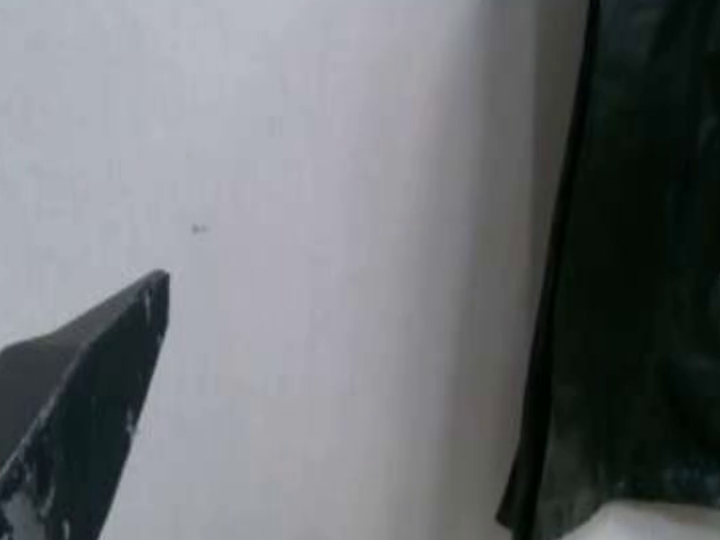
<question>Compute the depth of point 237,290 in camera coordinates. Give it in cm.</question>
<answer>About 33.7 centimetres from the camera.</answer>
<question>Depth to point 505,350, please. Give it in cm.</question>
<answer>I'd estimate 36.1 centimetres.</answer>
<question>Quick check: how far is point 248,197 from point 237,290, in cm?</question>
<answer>Around 3.7 centimetres, point to point.</answer>
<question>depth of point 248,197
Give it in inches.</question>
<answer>Depth: 12.9 inches.</answer>
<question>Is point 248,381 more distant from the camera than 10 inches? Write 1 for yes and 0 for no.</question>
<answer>1</answer>
